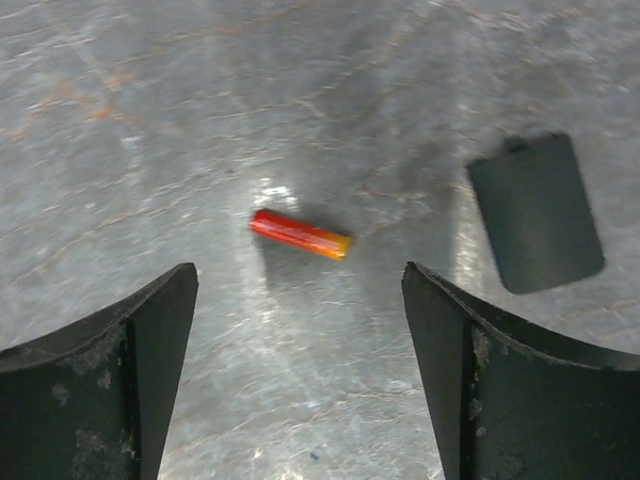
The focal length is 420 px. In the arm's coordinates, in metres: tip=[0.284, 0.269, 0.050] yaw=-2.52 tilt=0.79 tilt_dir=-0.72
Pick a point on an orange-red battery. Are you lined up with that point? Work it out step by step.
Orange-red battery: pixel (271, 224)
Going straight down, the gripper lands at: (316, 256)
Gap right in the picture ~ -0.018 m
Gap up in the picture ~ 0.014 m
Picture right, in the arm's axes = (cos(yaw), sin(yaw)) = (cos(-2.52), sin(-2.52)) = (-0.813, -0.582)
Picture up, in the arm's axes = (-sin(yaw), cos(yaw)) = (0.582, -0.813)
Move = gap right * picture right + gap up * picture up = -0.018 * (-0.813, -0.582) + 0.014 * (0.582, -0.813) = (0.023, -0.001) m
New position = tip + move = (0.284, 0.269) + (0.023, -0.001) = (0.307, 0.268) m
Distance to move = sqrt(0.023**2 + (-0.001)**2) = 0.023 m
Lined up (within 0.02 m)? 0.023 >= 0.02, so no
